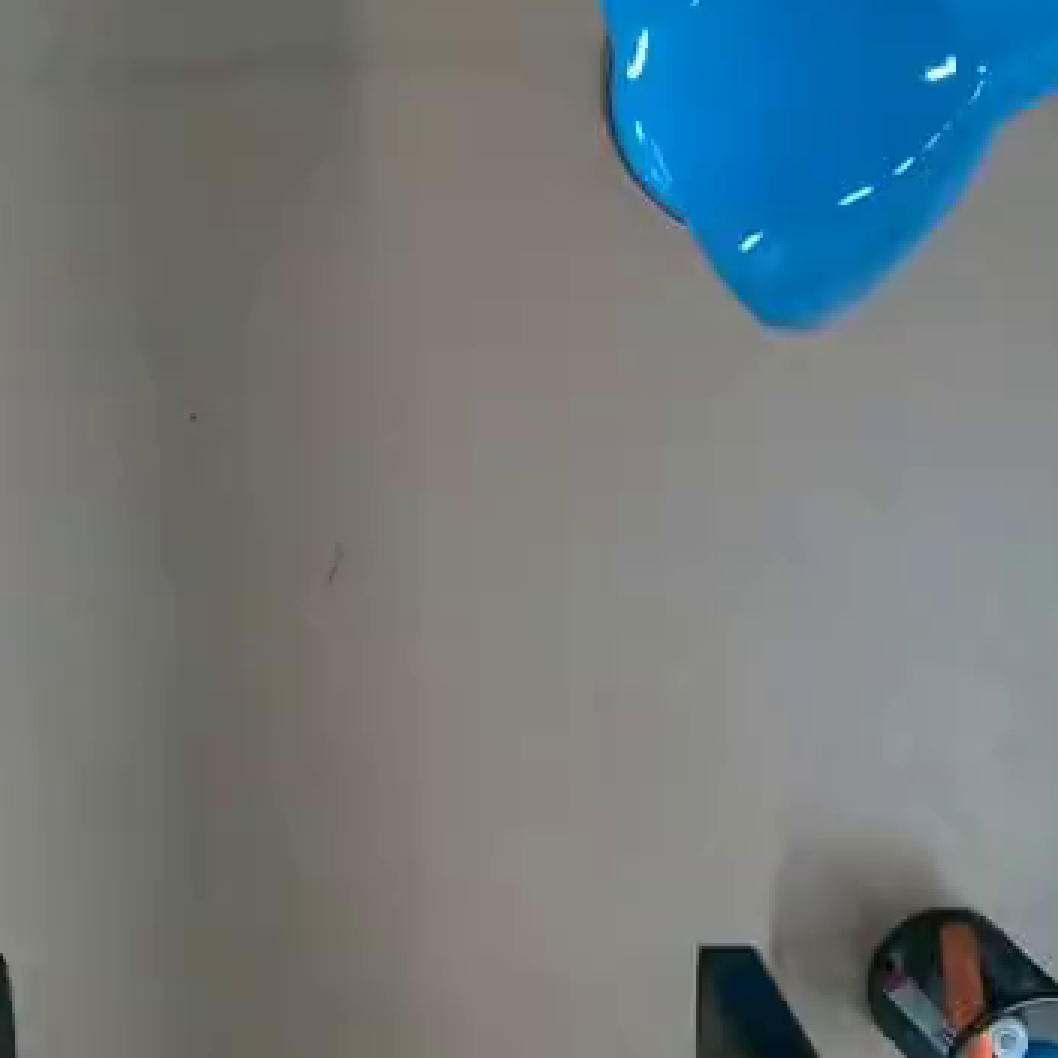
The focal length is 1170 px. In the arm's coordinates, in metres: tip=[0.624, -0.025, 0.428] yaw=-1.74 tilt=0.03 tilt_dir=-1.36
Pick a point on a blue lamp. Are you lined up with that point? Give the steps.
Blue lamp: pixel (824, 43)
Going straight down, the gripper lands at: (390, 570)
Gap right in the image ≈ 0.095 m
Gap up in the image ≈ 0.148 m
Image right, in the arm's axes = (cos(yaw), sin(yaw)) = (cos(-1.74), sin(-1.74)) = (-0.168, -0.986)
Image up, in the arm's axes = (-sin(yaw), cos(yaw)) = (0.986, -0.168)
Move = gap right × image right + gap up × image up = 0.095 × (-0.168, -0.986) + 0.148 × (0.986, -0.168) = (0.130, -0.119) m
Goal = tip + move = (0.624, -0.025) + (0.130, -0.119) = (0.754, -0.144) m
Length of the move = √(0.130² + (-0.119)²) = 0.176 m
Lined up (within 0.02 m)? 0.176 ≥ 0.02, so no
